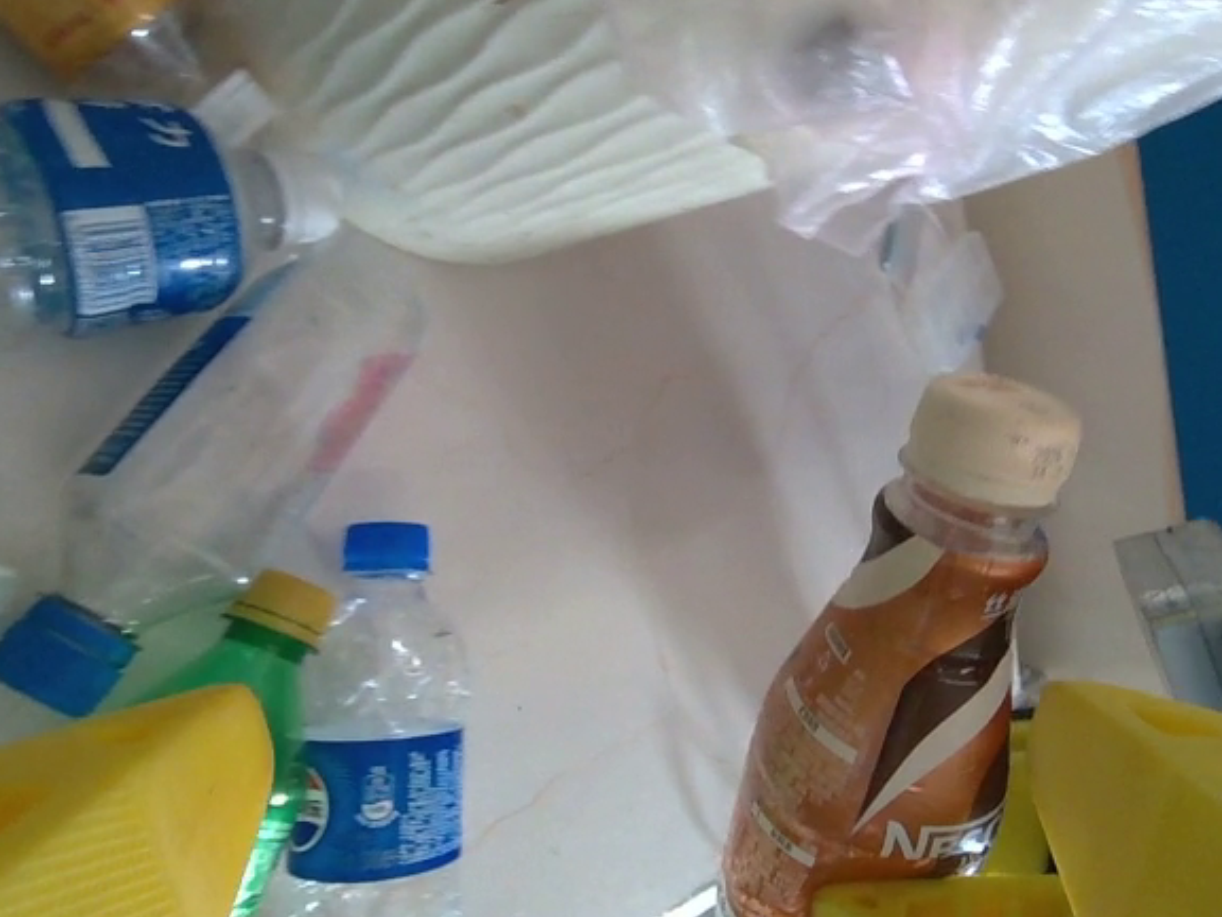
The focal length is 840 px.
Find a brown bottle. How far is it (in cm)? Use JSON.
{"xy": [911, 693], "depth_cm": 17.9}
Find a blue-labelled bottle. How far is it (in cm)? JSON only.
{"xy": [111, 219], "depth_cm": 21.8}
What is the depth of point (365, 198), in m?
0.306
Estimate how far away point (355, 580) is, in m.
0.290
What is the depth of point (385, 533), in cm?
29.1
